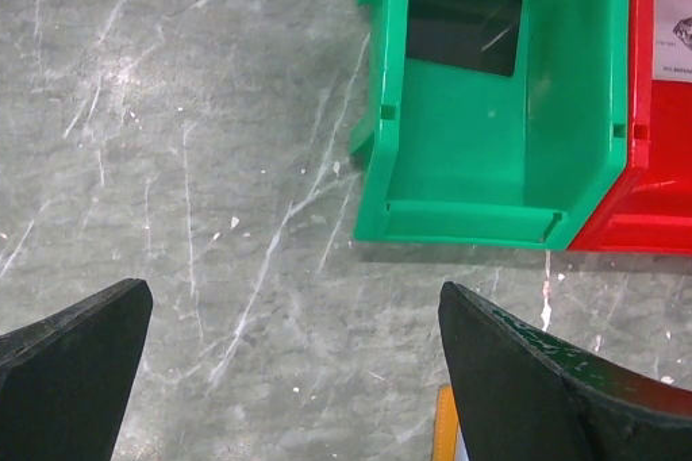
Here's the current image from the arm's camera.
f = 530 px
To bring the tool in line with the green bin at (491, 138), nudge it right.
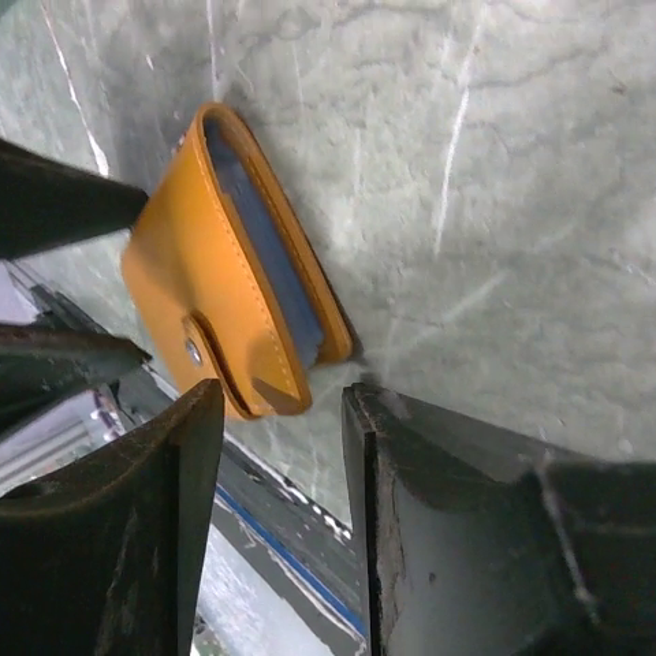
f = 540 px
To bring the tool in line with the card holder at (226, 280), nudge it left.
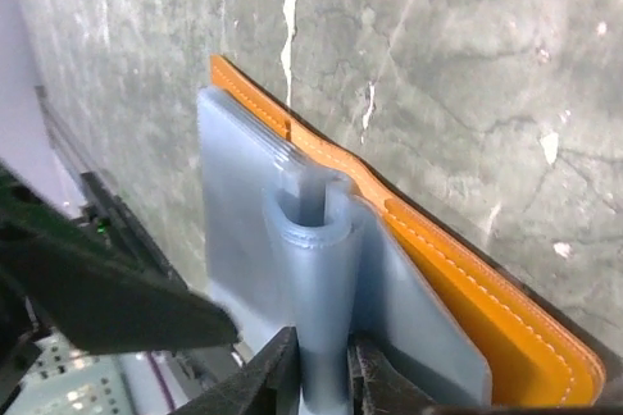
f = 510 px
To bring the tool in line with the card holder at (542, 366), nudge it right.
